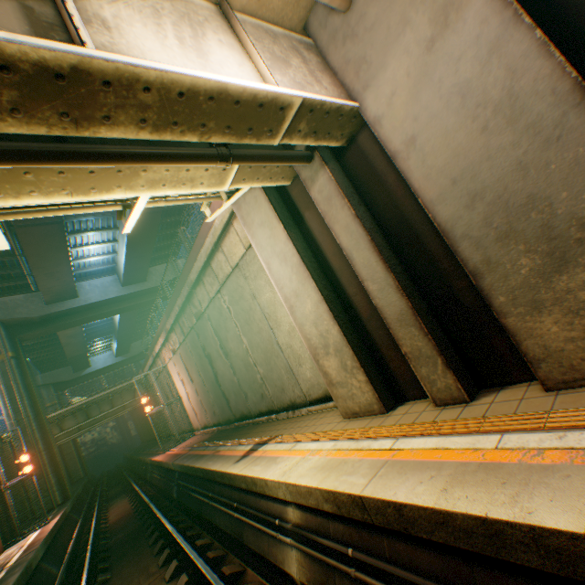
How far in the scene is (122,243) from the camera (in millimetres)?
21891

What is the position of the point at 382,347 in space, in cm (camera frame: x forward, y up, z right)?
(524, -99, 161)

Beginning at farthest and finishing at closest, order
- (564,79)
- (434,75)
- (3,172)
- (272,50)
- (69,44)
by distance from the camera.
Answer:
(272,50) → (434,75) → (3,172) → (564,79) → (69,44)

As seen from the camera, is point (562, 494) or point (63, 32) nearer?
point (562, 494)

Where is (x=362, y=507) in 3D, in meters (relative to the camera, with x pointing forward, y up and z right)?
(3.28, -2.42, 0.78)

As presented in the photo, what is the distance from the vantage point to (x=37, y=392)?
2164 cm

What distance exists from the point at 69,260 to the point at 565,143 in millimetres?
24211

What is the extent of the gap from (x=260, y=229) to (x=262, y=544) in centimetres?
607

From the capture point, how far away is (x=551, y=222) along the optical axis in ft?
9.32

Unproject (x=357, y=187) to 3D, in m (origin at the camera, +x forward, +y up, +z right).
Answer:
(4.72, 1.69, 1.05)

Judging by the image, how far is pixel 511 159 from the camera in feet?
9.63

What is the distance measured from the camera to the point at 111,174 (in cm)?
353

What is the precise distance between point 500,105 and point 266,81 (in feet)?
7.95

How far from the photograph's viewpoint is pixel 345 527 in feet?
12.1

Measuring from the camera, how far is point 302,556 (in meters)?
4.33

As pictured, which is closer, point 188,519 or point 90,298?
point 188,519

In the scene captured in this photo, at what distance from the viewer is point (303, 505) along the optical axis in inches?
177

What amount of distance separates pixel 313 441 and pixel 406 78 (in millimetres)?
5893

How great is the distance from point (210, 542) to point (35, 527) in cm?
1373

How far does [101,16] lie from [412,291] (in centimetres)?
451

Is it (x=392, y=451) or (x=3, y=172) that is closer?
(x=3, y=172)

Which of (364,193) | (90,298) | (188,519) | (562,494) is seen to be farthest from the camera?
(90,298)

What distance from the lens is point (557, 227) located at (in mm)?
2822
